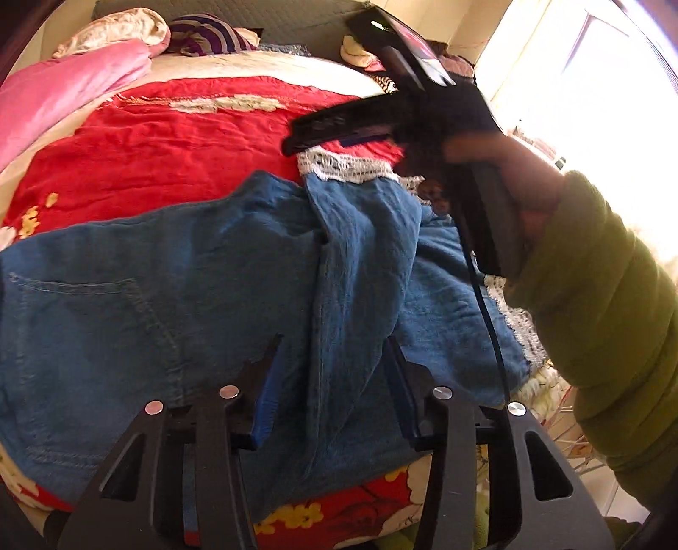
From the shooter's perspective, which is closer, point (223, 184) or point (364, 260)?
point (364, 260)

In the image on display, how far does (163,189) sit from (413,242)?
22.0cm

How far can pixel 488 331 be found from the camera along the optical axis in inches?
7.91

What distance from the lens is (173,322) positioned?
0.396ft

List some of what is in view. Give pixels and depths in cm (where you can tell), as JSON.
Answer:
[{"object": "red floral bedspread", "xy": [178, 135], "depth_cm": 22.7}, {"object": "bright window", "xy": [593, 71]}, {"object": "olive sleeve", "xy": [601, 296]}]

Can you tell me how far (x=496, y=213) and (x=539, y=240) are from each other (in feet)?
0.110

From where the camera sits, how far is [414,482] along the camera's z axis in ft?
0.414

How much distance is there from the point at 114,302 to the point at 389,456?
186 mm

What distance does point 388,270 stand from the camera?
17.9 cm

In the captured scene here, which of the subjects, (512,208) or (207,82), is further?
(207,82)

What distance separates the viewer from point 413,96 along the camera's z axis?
0.113 metres

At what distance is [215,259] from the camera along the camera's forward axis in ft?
0.487

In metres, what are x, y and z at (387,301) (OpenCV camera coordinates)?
(0.033, 0.014, 0.167)

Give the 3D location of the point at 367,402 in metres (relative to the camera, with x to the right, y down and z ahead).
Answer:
(0.018, 0.071, 0.138)

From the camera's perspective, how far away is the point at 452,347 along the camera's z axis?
0.597 ft

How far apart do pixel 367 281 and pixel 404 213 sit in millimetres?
86

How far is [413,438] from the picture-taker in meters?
0.061

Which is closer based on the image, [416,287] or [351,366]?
[351,366]
